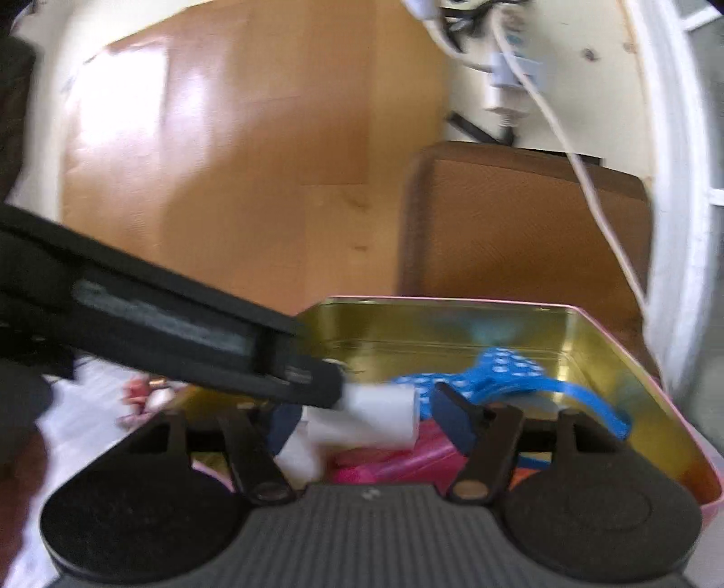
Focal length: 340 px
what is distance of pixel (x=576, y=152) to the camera 0.337 m
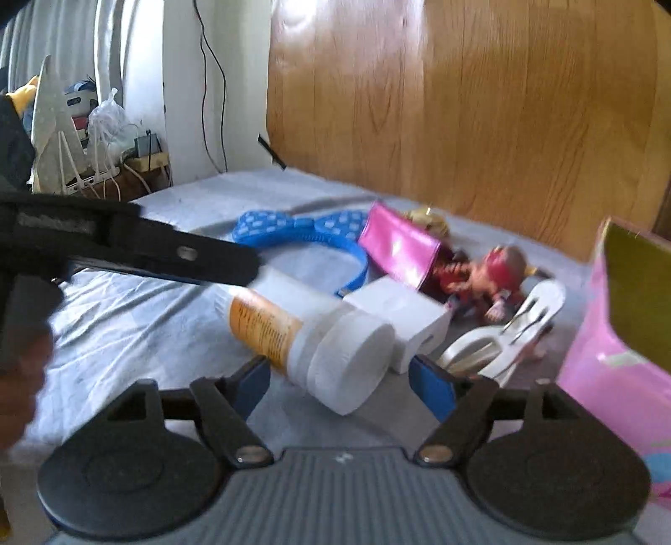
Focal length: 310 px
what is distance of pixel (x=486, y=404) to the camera 0.074 m
